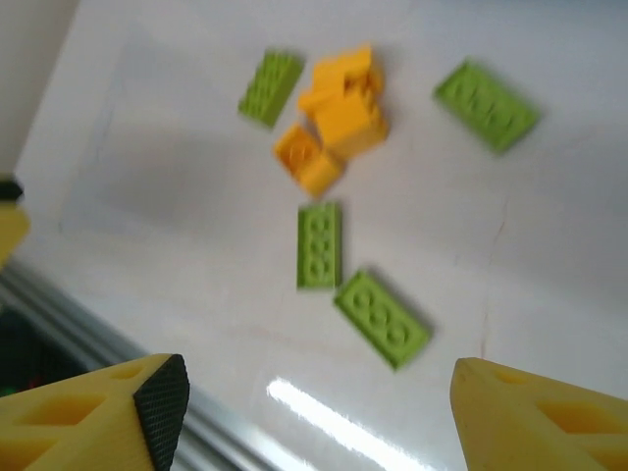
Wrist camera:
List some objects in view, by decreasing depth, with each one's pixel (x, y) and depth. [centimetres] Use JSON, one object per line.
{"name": "green toy brick", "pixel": [278, 74], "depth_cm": 32.8}
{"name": "orange toy brick", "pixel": [297, 147], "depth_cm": 29.9}
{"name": "orange toy brick", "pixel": [323, 171], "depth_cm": 28.8}
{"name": "green toy brick", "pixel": [319, 249], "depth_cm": 28.7}
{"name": "orange toy brick", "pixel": [359, 68], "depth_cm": 27.5}
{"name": "orange toy brick", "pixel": [353, 124], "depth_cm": 26.8}
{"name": "green toy brick", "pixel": [391, 329], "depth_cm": 24.9}
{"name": "green toy brick", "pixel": [496, 113], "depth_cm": 24.2}

